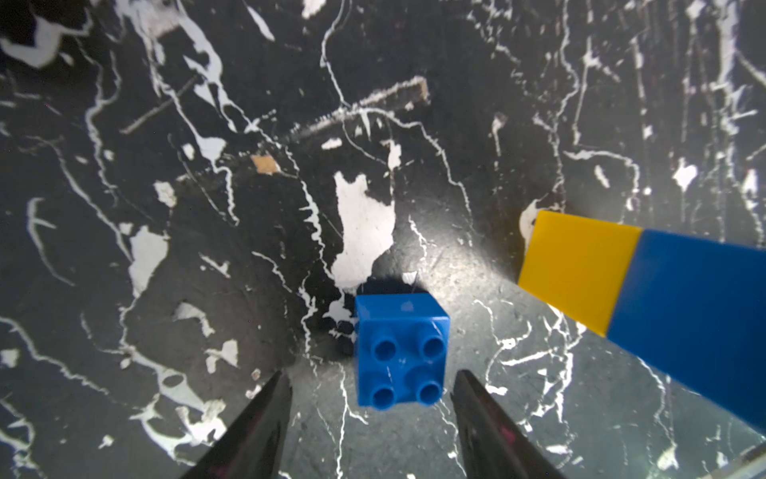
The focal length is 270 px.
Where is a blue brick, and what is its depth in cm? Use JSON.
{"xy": [402, 326], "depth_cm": 8.9}
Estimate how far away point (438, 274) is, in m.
0.108
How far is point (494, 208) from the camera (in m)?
0.106
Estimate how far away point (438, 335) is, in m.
0.086
